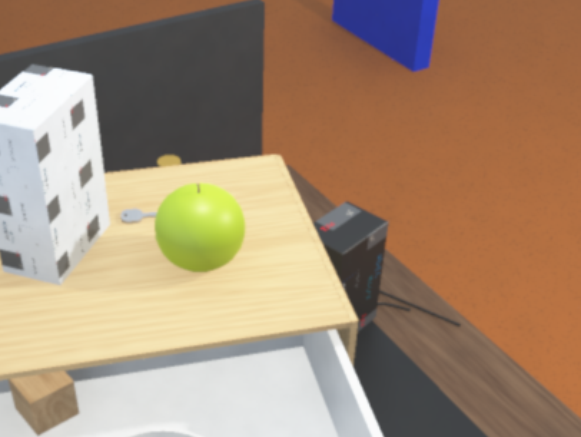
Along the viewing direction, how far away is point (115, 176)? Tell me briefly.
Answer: Roughly 94.4 cm.
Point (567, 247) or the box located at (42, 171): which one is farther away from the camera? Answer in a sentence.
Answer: It would be point (567, 247).
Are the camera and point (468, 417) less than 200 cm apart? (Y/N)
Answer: Y
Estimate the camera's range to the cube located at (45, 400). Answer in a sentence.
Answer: It's about 78.0 cm away.
